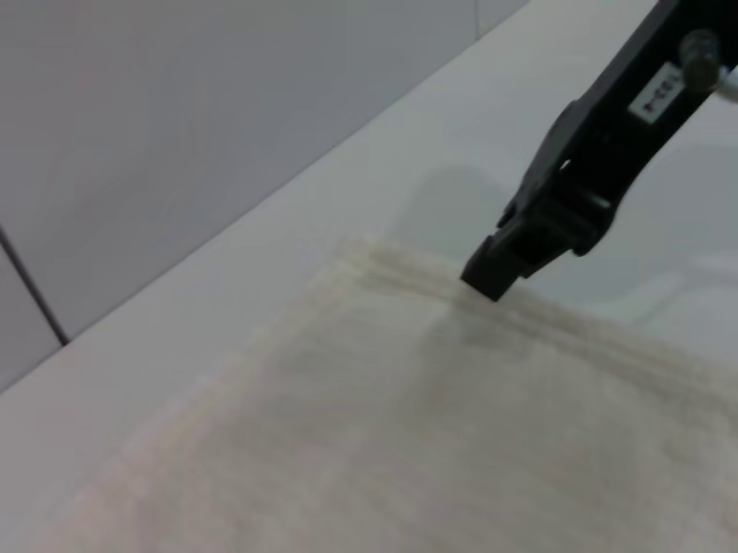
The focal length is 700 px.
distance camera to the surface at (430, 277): 36.5 cm
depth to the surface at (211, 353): 34.9 cm
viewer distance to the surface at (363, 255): 38.9 cm
